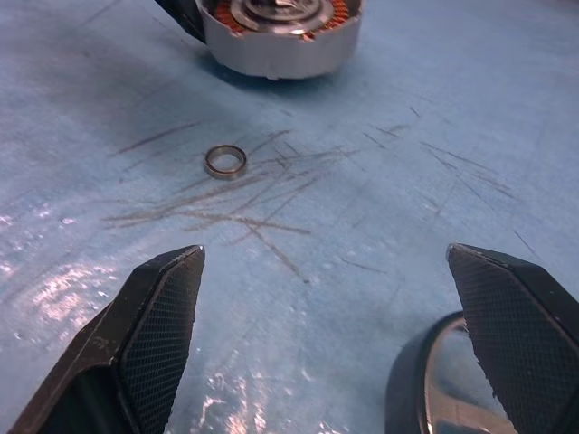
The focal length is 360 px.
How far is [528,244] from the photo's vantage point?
0.578 ft

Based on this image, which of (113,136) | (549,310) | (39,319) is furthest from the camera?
(113,136)

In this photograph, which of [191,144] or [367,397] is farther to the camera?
[191,144]

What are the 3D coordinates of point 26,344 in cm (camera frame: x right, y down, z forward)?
(-8.6, 4.2, 11.7)

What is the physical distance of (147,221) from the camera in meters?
0.151

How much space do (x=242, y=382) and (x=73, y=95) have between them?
0.170 m

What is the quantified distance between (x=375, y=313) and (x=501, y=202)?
0.104 meters

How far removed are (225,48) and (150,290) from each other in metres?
0.165

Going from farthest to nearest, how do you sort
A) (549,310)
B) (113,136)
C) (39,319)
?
(113,136), (39,319), (549,310)

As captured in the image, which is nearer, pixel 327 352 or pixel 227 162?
pixel 327 352

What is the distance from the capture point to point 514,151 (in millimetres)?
218

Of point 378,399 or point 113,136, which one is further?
point 113,136

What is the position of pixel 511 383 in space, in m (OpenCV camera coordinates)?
(0.048, 0.036, 0.075)

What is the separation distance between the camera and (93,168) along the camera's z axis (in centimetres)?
16.3

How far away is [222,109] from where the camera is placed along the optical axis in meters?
0.199

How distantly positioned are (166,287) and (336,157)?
13.4cm

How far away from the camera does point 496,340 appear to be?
81mm

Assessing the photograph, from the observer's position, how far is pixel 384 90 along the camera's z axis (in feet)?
0.769

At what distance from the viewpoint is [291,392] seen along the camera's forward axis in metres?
0.121

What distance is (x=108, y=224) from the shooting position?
0.147 metres

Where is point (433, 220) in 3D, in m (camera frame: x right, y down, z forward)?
(0.072, 0.001, 0.175)

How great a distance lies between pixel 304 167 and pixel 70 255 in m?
0.111

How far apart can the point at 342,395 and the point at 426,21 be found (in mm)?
317
